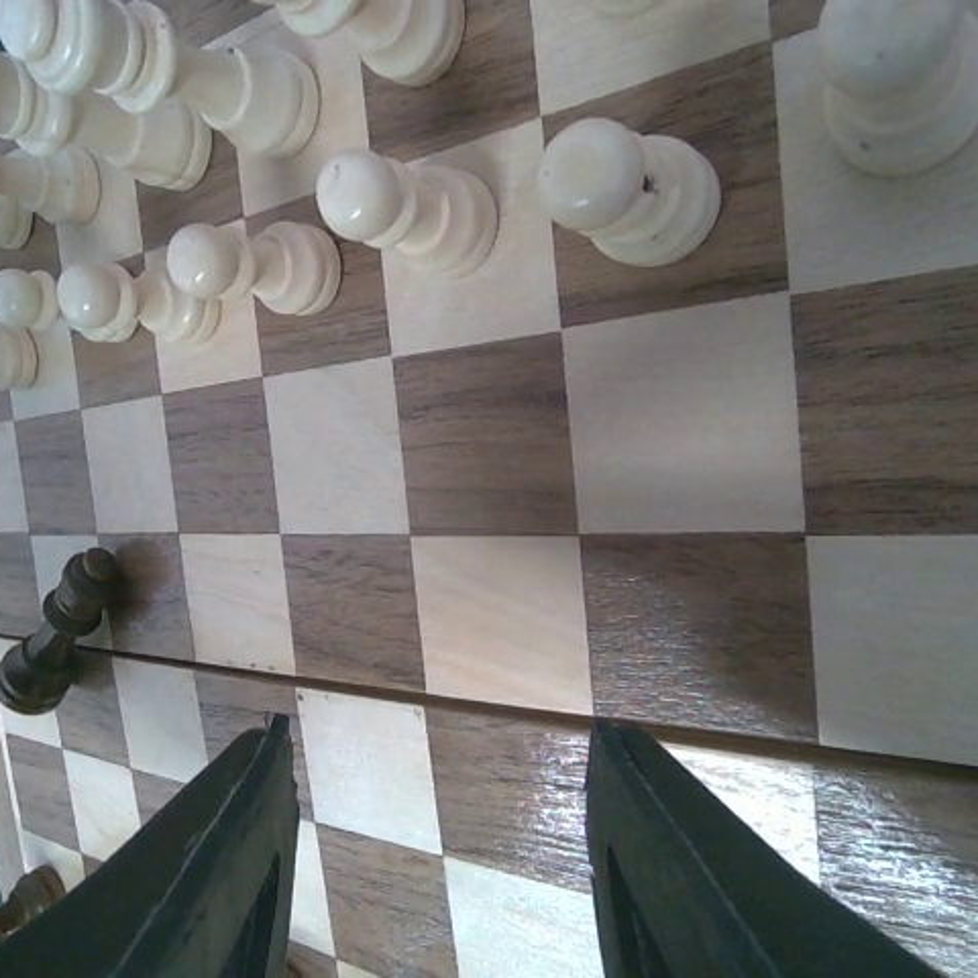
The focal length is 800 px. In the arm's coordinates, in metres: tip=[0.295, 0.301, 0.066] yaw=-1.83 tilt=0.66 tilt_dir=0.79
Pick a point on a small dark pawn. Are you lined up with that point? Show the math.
Small dark pawn: at (33, 673)
Going straight down, the gripper lands at: (558, 684)
Gap right in the picture ≈ -0.128 m
Gap up in the picture ≈ -0.021 m
Picture right, in the arm's axes = (cos(yaw), sin(yaw)) = (cos(-1.83), sin(-1.83)) = (-0.256, -0.967)
Picture up, in the arm's axes = (-sin(yaw), cos(yaw)) = (0.967, -0.256)
Move = gap right × picture right + gap up × picture up = -0.128 × (-0.256, -0.967) + (-0.021) × (0.967, -0.256) = (0.012, 0.129) m
Goal = tip + move = (0.295, 0.301) + (0.012, 0.129) = (0.307, 0.430) m
Distance to move = √(0.012² + 0.129²) = 0.130 m
Lined up (within 0.02 m)? 0.130 ≥ 0.02, so no
